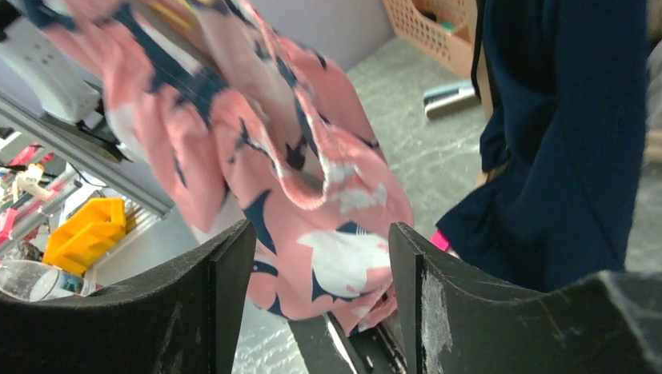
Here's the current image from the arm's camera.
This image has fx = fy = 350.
**Question:** How far is the spot at (70, 98) from me, looking through this camera, in m? Number only.
**Answer:** 0.50

**Question:** What's the depth of the spot at (617, 95) in this frame, in m? Number only.
**Answer:** 0.15

**Question:** Work out how far the spot at (508, 225) is from the camera's viewpoint. [m] Number only.
**Answer:** 0.35

**Question:** which is nearer, the spot at (11, 285) or the spot at (399, 37)
**Answer:** spot at (11, 285)

**Question:** Is it the spot at (393, 356) or the spot at (347, 264) that's closer to the camera?
**Answer:** spot at (347, 264)

